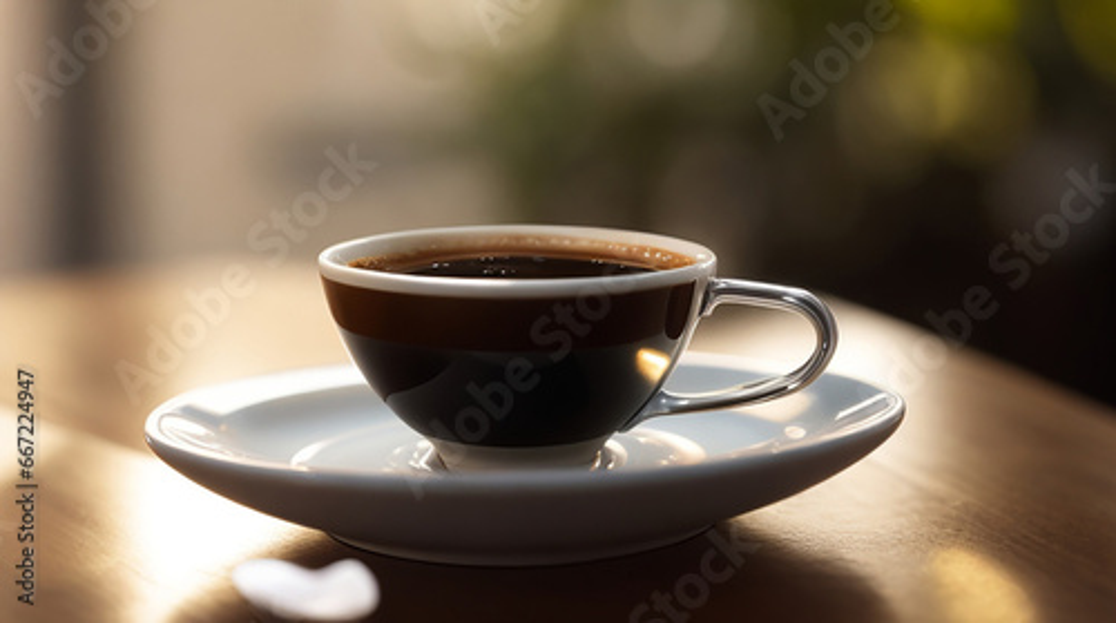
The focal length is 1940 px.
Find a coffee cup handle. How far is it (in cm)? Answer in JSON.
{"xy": [762, 385], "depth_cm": 41.6}
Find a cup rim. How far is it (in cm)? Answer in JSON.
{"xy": [510, 286], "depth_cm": 37.5}
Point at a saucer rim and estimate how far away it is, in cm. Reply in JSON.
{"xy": [514, 478], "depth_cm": 35.0}
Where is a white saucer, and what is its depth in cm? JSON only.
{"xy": [514, 510], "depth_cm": 35.1}
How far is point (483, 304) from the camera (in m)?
0.378
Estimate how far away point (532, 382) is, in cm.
38.8
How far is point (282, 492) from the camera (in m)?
0.357
